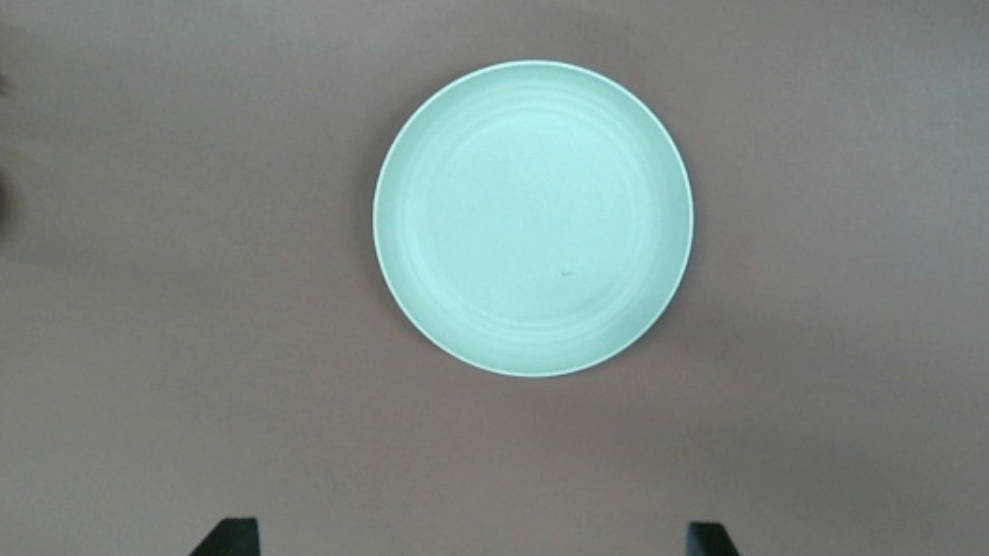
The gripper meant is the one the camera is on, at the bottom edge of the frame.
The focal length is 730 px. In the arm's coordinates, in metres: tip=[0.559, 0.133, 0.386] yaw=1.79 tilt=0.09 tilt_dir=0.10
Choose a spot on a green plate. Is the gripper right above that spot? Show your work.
Green plate: at (531, 219)
Where the gripper would land: (512, 252)
Gap right in the picture ~ 0.014 m
Gap up in the picture ~ 0.023 m
Picture right, in the arm's axes = (cos(yaw), sin(yaw)) = (cos(1.79), sin(1.79)) = (-0.217, 0.976)
Picture up, in the arm's axes = (-sin(yaw), cos(yaw)) = (-0.976, -0.217)
Move = gap right * picture right + gap up * picture up = 0.014 * (-0.217, 0.976) + 0.023 * (-0.976, -0.217) = (-0.025, 0.009) m
Target = tip + move = (0.559, 0.133) + (-0.025, 0.009) = (0.534, 0.142) m
Distance to move = sqrt((-0.025)**2 + 0.009**2) = 0.027 m
Lined up (within 0.02 m)? 0.027 >= 0.02, so no
